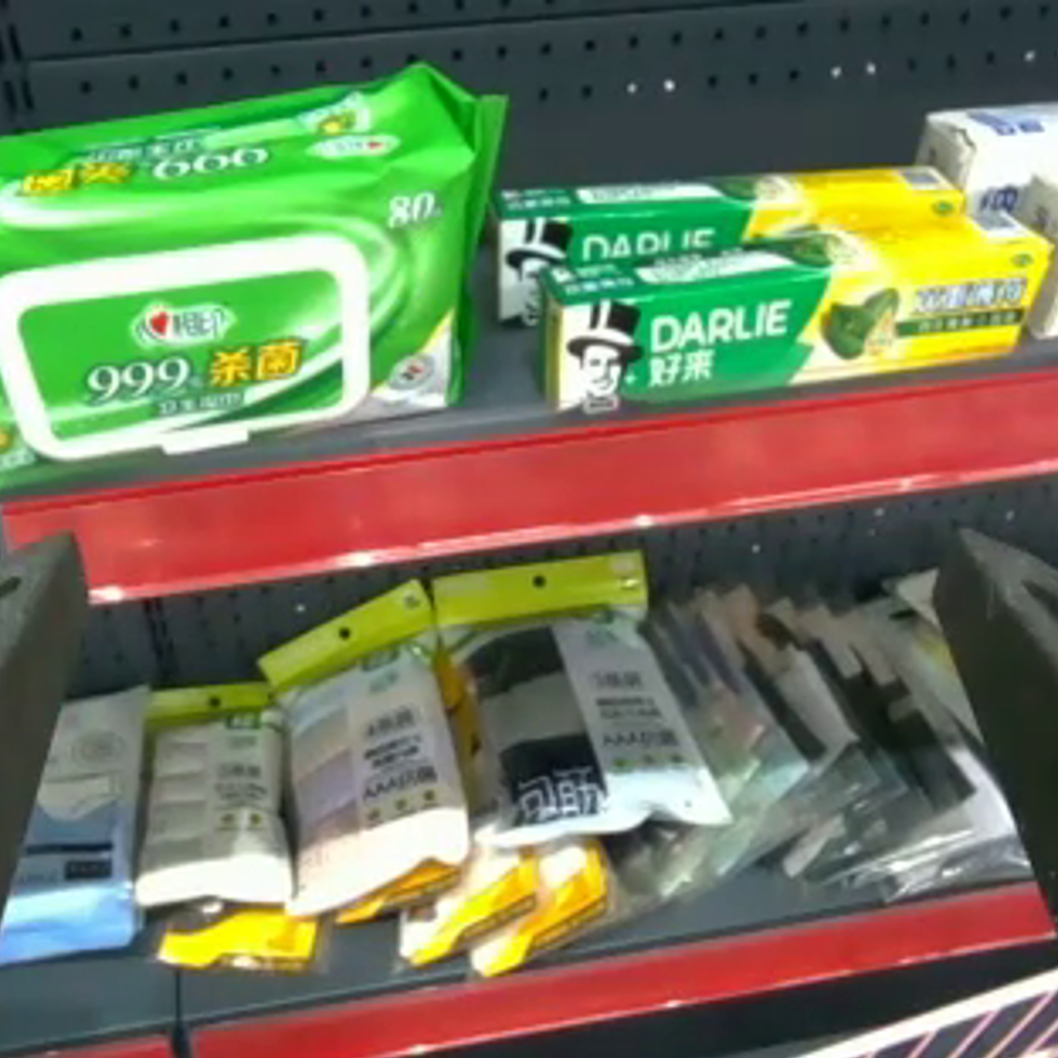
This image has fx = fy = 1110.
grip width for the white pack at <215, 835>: 9.8 cm
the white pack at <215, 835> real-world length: 16.7 cm
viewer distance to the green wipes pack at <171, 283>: 34.5 cm
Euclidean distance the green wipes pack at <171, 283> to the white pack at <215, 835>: 54.1 cm
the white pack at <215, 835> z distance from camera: 81.0 cm
